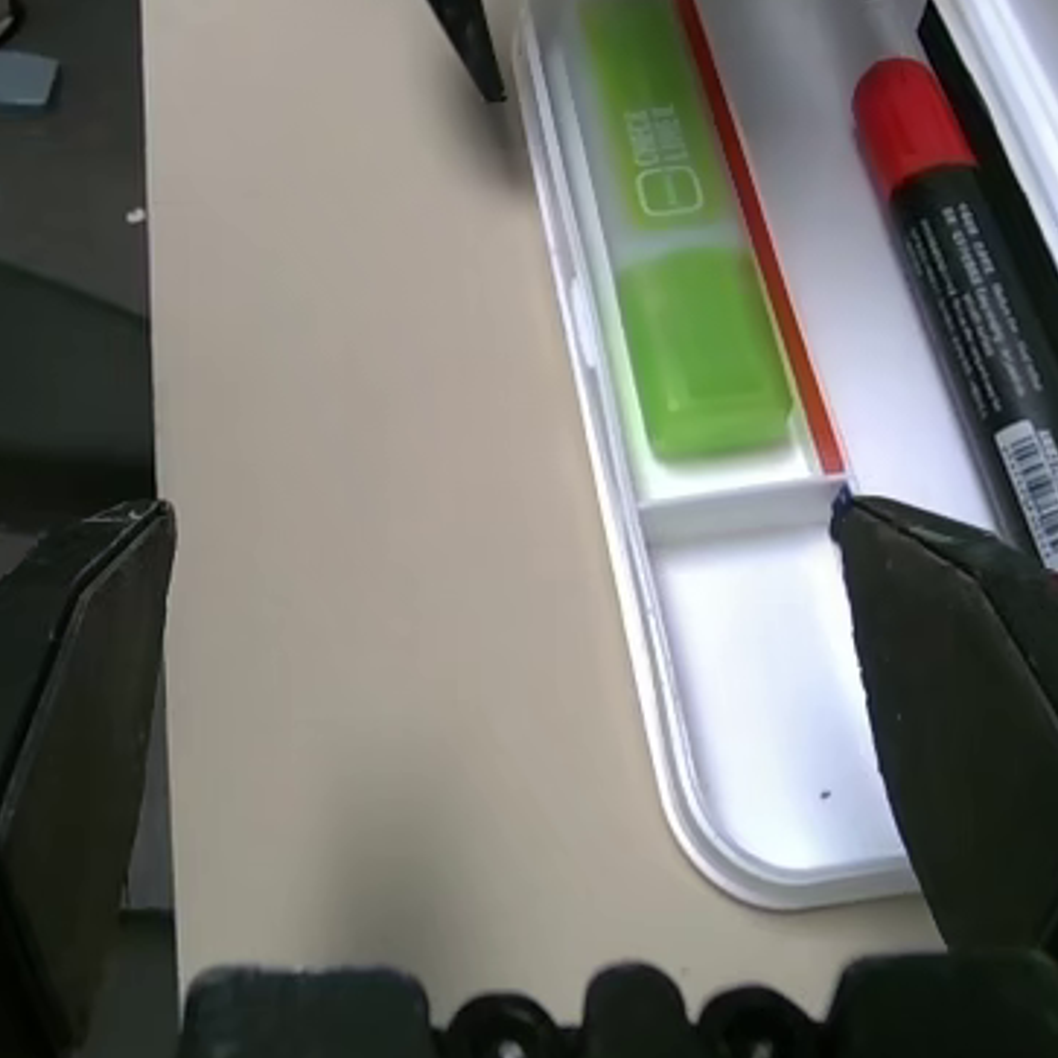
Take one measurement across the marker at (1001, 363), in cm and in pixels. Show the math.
Physical span ~ 1.6 cm
Endpoints: (954, 384), (1047, 344)
Span in pixels = sqrt((1047 - 954)**2 + (384 - 344)**2) = 101 px
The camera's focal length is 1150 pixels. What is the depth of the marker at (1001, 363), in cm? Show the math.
Distance = focal length * physical span / span in pixels = 1150 * 1.6 / 101 = 18.2 cm
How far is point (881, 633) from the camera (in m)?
0.109
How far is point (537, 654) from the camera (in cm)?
19.4
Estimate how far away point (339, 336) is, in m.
0.226
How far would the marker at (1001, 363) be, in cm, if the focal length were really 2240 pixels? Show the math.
Distance = focal length * physical span / span in pixels = 2240 * 1.6 / 101 = 35.5 cm
